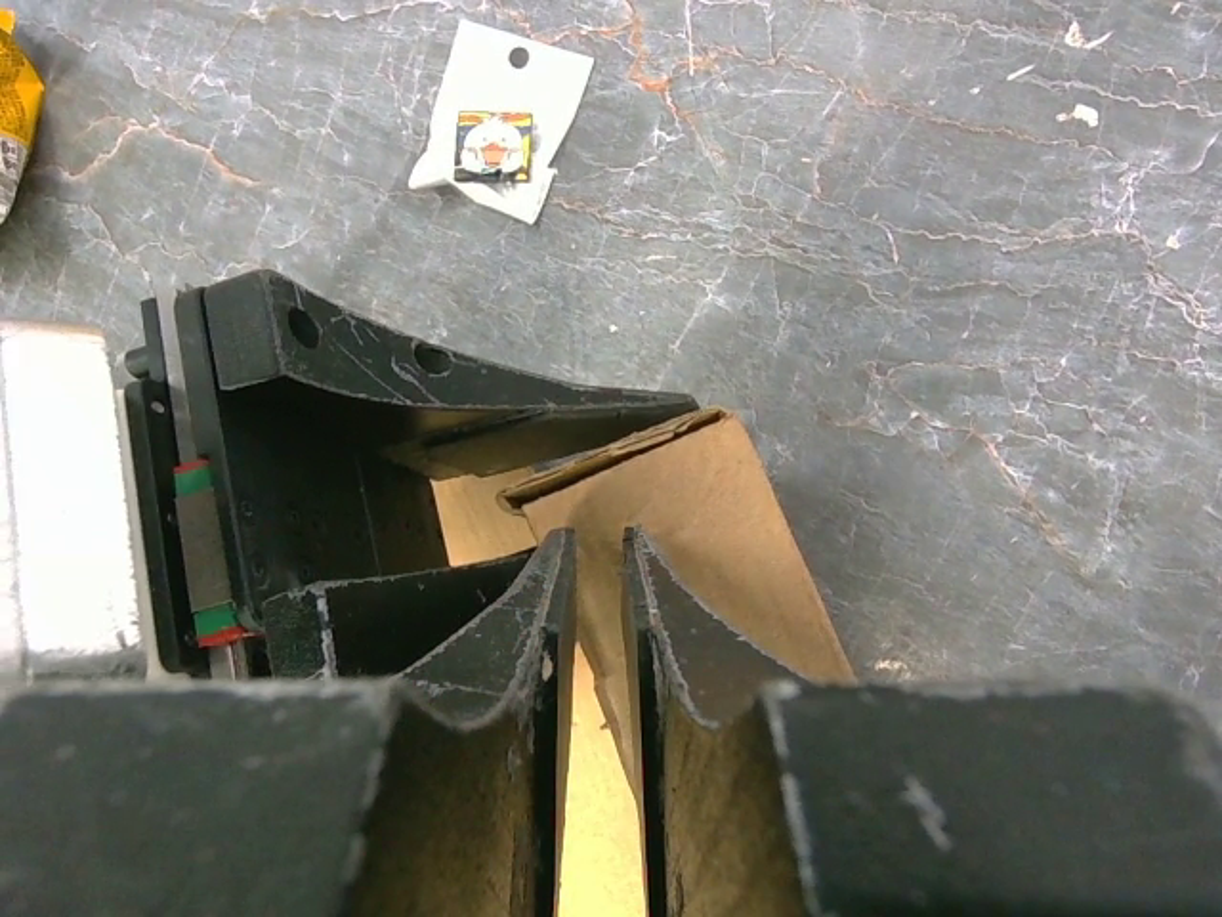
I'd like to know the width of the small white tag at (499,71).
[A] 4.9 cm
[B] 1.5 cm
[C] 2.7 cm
[A] 4.9 cm
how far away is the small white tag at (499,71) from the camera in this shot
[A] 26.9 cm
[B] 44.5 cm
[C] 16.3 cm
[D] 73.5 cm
[A] 26.9 cm
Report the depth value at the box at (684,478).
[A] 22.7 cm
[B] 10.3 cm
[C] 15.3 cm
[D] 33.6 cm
[C] 15.3 cm
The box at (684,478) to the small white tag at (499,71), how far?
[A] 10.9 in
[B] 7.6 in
[B] 7.6 in
